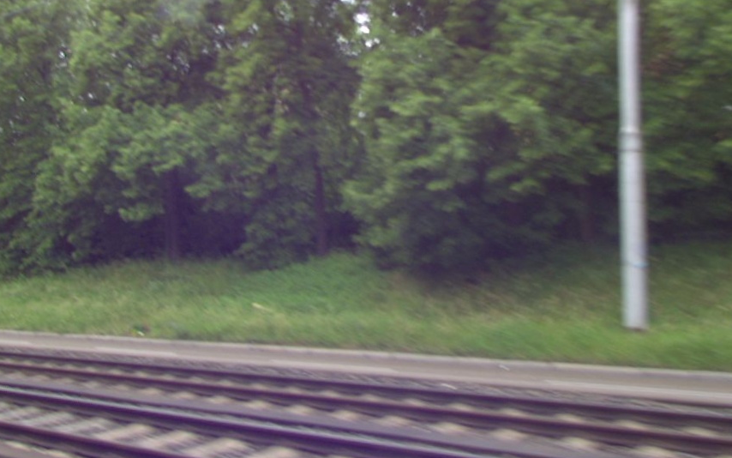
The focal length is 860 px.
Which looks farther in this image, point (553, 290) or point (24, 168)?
point (24, 168)

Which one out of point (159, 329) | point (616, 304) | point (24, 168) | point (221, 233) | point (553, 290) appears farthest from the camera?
point (221, 233)

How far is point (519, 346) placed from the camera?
19.0m

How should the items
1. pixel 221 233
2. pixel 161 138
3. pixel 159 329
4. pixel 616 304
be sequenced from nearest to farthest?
pixel 616 304 < pixel 159 329 < pixel 161 138 < pixel 221 233

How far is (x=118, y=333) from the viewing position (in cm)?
2627

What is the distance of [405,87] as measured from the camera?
22639 mm

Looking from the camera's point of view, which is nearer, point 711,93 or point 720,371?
point 720,371

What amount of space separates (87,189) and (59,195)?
3326 millimetres

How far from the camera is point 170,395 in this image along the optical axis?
36.8ft

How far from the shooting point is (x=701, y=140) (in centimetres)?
2055

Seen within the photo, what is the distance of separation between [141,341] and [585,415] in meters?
17.6

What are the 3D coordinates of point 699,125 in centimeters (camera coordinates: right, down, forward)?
(727, -220, 2028)

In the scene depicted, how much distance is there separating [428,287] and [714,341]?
8475 millimetres

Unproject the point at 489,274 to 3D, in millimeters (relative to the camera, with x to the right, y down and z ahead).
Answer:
(3321, 1232, 24230)

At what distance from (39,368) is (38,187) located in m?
20.0

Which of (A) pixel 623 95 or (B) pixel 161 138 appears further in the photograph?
(B) pixel 161 138

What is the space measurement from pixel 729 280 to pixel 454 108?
7292 millimetres

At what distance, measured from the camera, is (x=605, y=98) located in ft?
71.3

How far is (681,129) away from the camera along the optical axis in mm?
20481

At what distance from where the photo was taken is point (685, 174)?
65.5 feet

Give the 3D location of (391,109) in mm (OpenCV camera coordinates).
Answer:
(595, -3027, 22879)

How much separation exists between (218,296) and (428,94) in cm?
1018

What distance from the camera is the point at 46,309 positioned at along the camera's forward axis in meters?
29.7
